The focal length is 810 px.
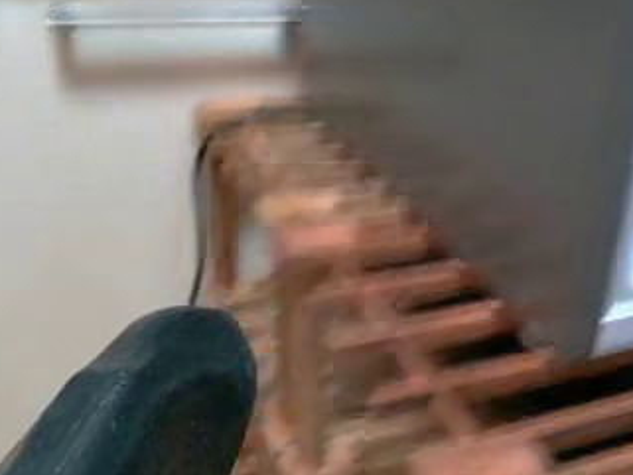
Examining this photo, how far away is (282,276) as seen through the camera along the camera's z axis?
48.1 centimetres

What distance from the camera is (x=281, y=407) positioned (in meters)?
0.56

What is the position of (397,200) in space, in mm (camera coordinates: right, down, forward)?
(53, -24, 514)

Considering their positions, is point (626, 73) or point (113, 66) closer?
point (626, 73)

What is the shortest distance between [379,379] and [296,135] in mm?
310

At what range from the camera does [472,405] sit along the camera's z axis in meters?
0.37

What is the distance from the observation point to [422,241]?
1.580ft

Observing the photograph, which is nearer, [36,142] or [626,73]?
[626,73]

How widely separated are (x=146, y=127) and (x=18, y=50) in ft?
0.36

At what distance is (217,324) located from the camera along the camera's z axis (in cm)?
9.5

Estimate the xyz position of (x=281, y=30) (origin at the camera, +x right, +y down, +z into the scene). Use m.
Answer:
(-0.028, -0.174, 0.692)

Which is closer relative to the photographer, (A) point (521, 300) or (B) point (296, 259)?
(A) point (521, 300)

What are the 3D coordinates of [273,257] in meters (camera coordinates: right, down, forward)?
(-0.025, 0.012, 0.489)

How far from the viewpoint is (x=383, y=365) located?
1.338 feet

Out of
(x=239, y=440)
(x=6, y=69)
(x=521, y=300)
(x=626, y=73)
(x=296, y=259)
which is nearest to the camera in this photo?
(x=239, y=440)

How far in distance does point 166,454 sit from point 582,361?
1.084 feet

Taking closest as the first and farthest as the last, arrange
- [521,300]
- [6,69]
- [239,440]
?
[239,440] < [521,300] < [6,69]

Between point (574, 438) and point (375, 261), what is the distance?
182 mm

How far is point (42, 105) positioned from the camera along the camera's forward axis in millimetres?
667

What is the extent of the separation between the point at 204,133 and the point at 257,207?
185mm

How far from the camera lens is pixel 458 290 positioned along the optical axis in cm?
44.2

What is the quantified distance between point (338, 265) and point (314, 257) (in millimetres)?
15

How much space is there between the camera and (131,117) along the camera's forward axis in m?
0.69
